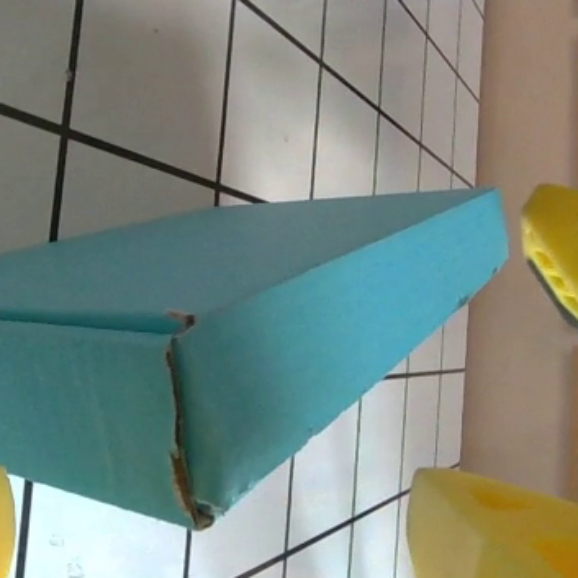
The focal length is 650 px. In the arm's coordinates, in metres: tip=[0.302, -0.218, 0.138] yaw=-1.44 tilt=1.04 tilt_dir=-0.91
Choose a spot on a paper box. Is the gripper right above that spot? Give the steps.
Paper box: pixel (87, 387)
Where the gripper would land: (135, 476)
Offset right in the image ≈ -0.006 m
Offset up in the image ≈ 0.015 m
Image right, in the arm's axes = (cos(yaw), sin(yaw)) = (cos(-1.44), sin(-1.44)) = (0.130, -0.991)
Image up, in the arm's axes = (-sin(yaw), cos(yaw)) = (0.991, 0.130)
Move = offset right × image right + offset up × image up = -0.006 × (0.130, -0.991) + 0.015 × (0.991, 0.130) = (0.014, 0.008) m
Target = tip + move = (0.302, -0.218) + (0.014, 0.008) = (0.316, -0.210) m
Distance to move = √(0.014² + 0.008²) = 0.016 m
Lined up (within 0.02 m)? 0.016 < 0.02, so yes
